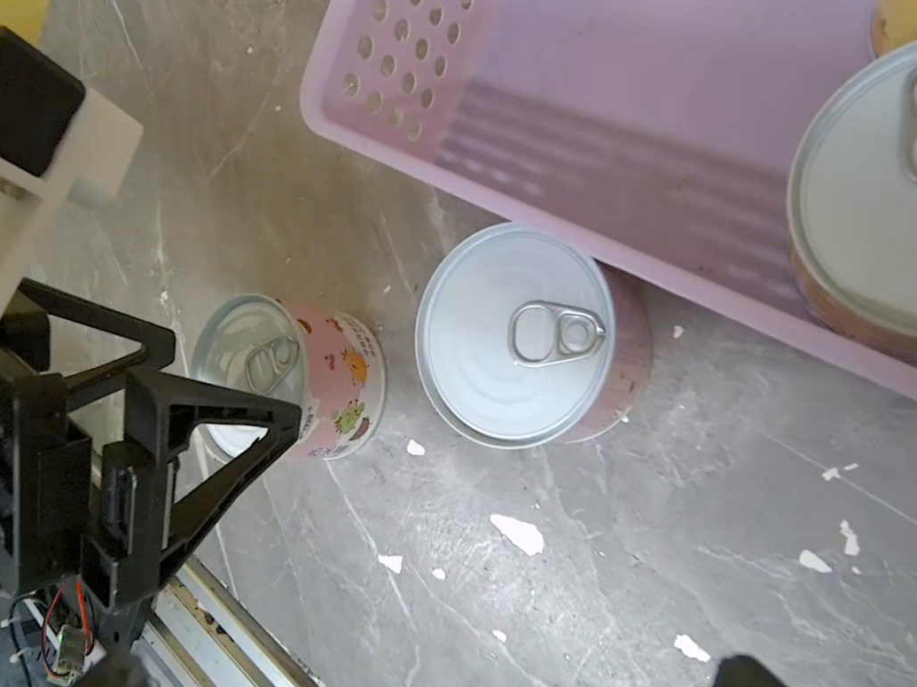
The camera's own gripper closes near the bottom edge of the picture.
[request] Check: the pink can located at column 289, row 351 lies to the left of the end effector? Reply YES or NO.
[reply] YES
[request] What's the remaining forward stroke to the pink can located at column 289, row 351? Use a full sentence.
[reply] The approach-axis offset between the TCP and the pink can located at column 289, row 351 is 17.5 cm.
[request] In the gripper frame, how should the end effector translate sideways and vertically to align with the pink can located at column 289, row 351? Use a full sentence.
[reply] The sideways and vertical offset from the gripper's axis to the pink can located at column 289, row 351 is 5.9 cm left and 3.4 cm down.
